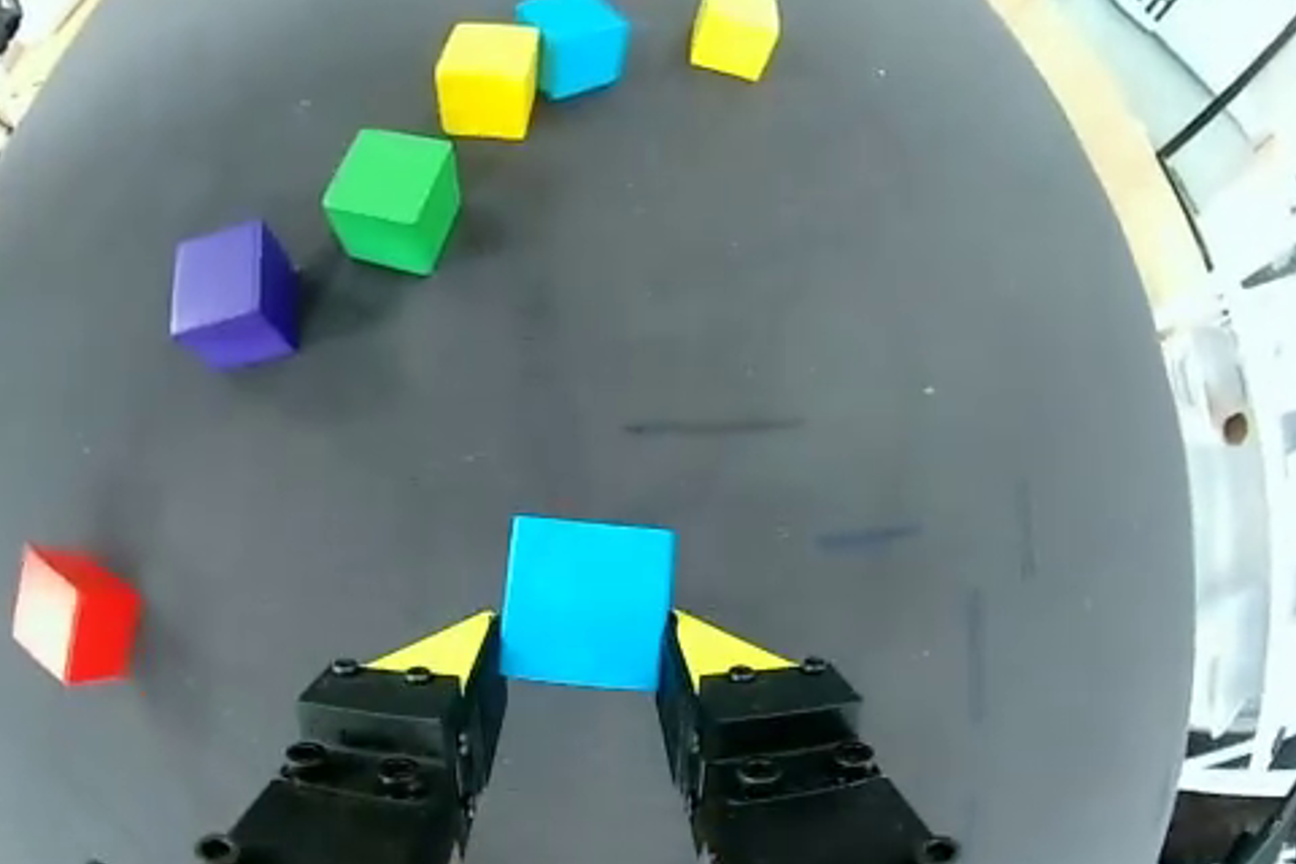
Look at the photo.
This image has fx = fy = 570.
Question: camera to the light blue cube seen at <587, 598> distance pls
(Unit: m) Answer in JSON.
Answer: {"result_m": 0.100}

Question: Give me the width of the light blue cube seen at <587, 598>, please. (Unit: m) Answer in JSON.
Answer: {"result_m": 0.032}

